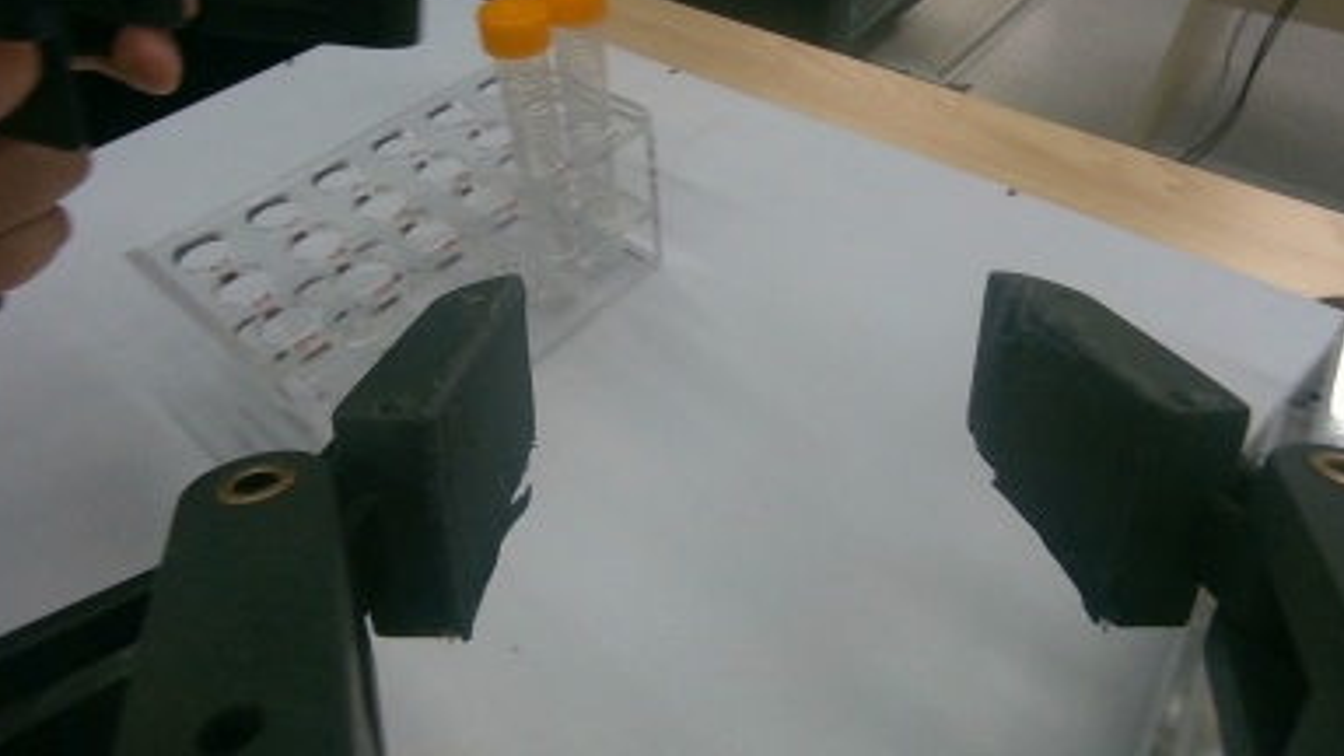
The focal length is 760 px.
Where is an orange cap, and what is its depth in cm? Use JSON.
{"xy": [512, 12], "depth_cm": 21.9}
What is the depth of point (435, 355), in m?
0.08
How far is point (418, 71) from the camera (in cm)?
44.3
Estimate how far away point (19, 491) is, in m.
0.26
